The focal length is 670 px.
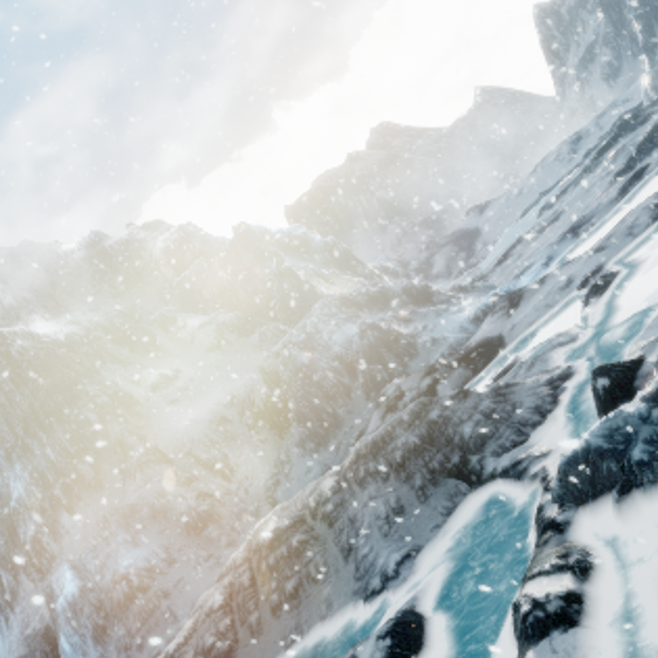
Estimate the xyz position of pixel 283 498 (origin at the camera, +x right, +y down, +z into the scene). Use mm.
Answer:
(-1980, 6257, 27356)

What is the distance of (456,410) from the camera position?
13874 millimetres

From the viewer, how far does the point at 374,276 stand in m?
48.3

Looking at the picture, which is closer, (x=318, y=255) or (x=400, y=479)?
(x=400, y=479)

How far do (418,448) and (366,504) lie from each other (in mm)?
1672

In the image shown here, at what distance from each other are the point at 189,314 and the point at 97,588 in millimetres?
23319

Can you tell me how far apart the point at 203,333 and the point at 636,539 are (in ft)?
124

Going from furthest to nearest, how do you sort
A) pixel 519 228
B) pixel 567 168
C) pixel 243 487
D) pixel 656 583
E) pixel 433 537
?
pixel 567 168, pixel 519 228, pixel 243 487, pixel 433 537, pixel 656 583

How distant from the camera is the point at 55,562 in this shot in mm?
32704

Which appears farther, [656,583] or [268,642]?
[268,642]

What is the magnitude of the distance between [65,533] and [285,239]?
25276mm

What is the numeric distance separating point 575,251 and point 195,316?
27.5 metres

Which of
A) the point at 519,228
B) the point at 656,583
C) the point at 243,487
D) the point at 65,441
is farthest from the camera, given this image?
the point at 519,228

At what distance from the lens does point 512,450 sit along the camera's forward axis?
12.3 meters

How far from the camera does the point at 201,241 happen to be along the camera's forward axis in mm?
50392

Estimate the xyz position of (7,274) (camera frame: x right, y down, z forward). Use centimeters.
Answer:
(-2546, -437, 5020)

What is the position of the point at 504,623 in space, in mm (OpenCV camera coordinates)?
(1903, 3212, 8561)

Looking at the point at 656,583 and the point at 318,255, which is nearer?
the point at 656,583

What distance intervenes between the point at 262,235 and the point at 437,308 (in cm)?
2288

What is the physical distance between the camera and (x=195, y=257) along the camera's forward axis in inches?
1962

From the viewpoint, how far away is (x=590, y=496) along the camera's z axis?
8.74 m

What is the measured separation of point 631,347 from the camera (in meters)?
11.8

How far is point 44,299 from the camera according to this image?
49397mm
